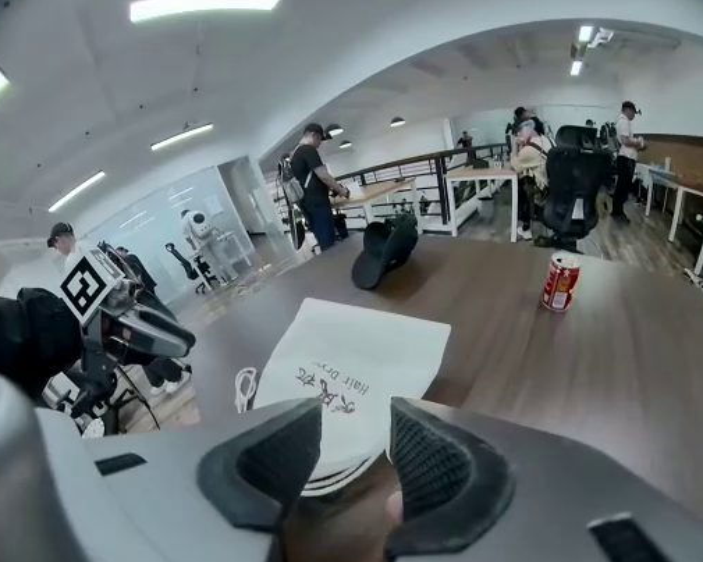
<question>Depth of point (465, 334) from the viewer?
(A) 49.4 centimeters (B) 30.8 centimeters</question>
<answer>B</answer>
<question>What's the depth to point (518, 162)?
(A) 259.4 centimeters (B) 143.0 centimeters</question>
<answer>B</answer>
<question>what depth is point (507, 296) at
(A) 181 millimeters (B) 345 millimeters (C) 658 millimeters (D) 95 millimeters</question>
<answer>B</answer>
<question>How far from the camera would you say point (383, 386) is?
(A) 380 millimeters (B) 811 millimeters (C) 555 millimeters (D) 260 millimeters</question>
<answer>D</answer>
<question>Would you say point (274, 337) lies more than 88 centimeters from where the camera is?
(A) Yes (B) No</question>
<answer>B</answer>
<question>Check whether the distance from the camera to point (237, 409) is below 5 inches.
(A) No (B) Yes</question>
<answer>A</answer>
